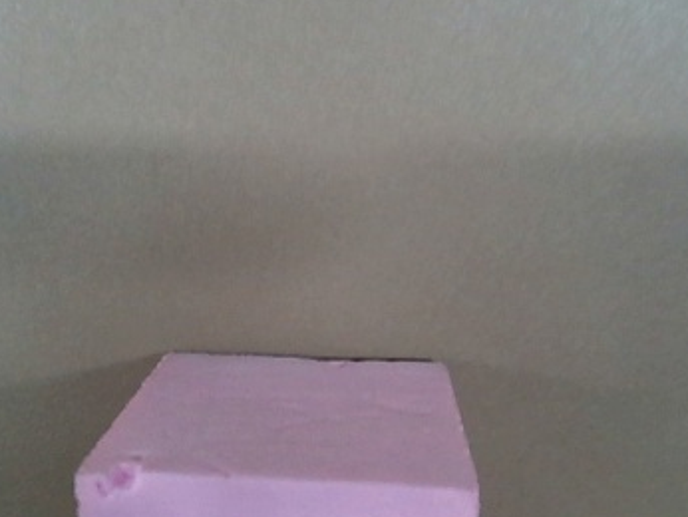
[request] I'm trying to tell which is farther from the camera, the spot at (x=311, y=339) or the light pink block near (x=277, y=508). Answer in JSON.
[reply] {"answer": "spot at (x=311, y=339)"}
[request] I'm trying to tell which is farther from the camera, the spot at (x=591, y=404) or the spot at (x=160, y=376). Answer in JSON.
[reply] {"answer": "spot at (x=591, y=404)"}
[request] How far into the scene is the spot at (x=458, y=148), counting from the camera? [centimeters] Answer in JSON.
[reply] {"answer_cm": 16.5}
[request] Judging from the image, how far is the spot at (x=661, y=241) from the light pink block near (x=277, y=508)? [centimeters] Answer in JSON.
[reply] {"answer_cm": 10.6}
